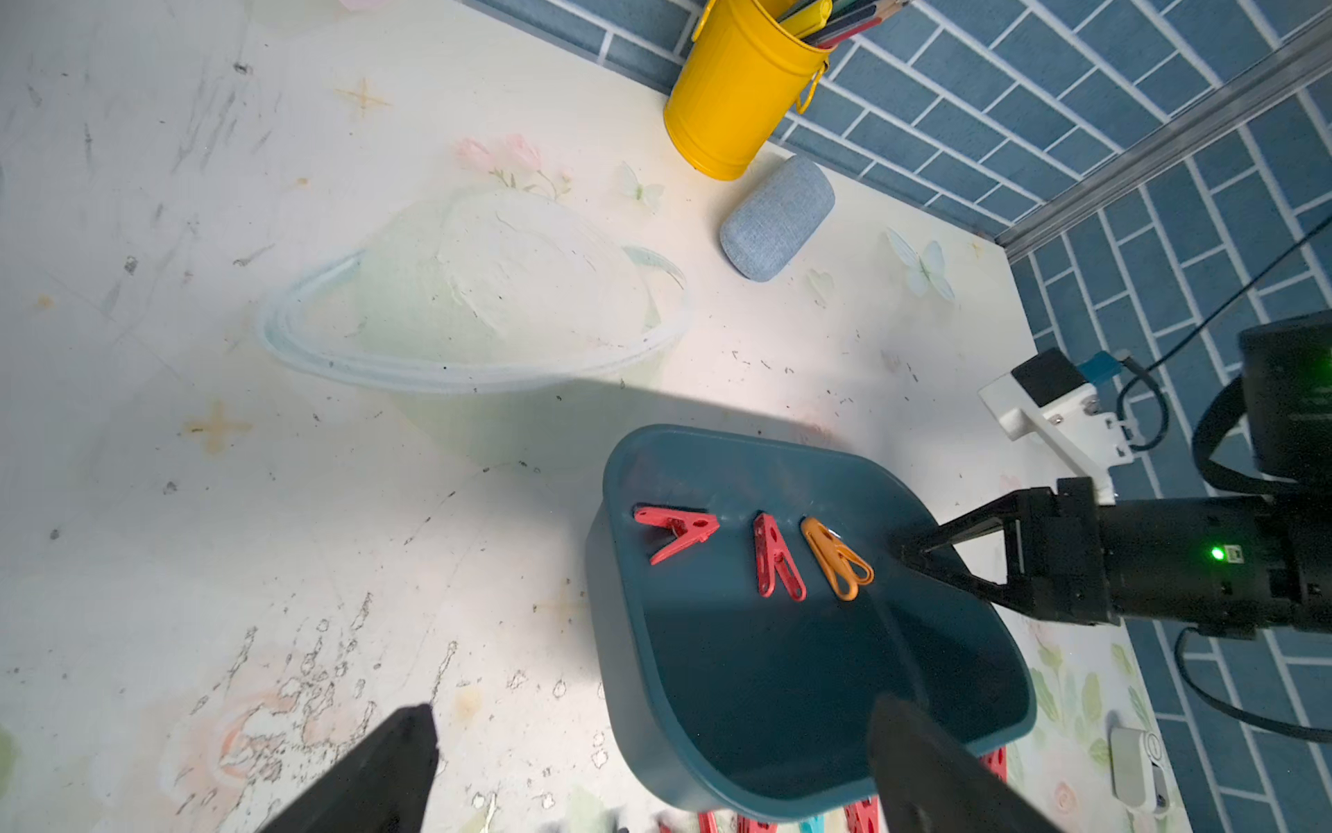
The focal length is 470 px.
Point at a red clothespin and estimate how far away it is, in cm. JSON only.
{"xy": [770, 548], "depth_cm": 29.6}
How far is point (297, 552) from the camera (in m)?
0.221
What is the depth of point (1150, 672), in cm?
55.3
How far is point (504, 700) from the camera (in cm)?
24.1
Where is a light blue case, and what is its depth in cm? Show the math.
Pixel: (774, 221)
Edge pixels: (753, 193), (804, 243)
Size in the image = √((804 − 753)² + (243 − 193)²) = 71 px
Physical size ≈ 5.9 cm
Distance = focal length × physical size / size in the image = 470 × 5.9 / 71 = 39.1 cm
